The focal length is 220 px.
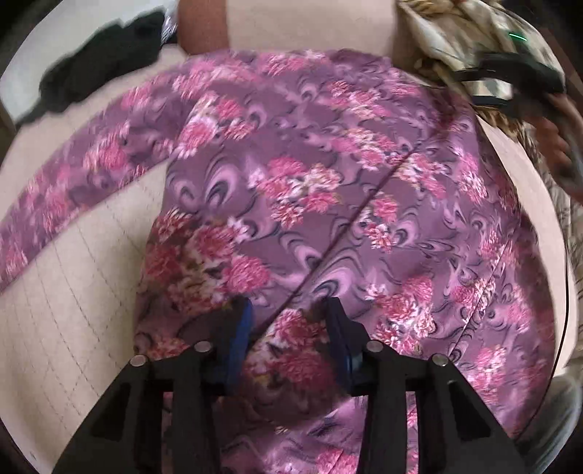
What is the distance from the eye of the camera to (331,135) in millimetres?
169

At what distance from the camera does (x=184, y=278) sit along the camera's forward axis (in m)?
0.108

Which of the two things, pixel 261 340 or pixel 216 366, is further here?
pixel 261 340

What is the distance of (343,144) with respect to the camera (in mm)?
167

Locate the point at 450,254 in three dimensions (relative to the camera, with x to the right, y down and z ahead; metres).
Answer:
(0.114, 0.007, 0.130)

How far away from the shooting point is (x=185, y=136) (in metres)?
0.131

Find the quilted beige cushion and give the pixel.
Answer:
(73, 292)

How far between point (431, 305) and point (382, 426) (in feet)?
0.330

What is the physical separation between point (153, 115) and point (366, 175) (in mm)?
175

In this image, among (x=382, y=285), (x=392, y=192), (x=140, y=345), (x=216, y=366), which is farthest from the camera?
(x=392, y=192)

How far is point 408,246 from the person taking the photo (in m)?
0.132

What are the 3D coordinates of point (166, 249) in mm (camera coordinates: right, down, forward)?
(-67, 3, 109)

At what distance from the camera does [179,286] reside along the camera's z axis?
10.6cm

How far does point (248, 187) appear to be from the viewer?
5.28 inches

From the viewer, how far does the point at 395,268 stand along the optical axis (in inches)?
5.02

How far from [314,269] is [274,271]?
0.023m

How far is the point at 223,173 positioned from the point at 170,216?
42mm

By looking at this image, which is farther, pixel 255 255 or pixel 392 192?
pixel 392 192
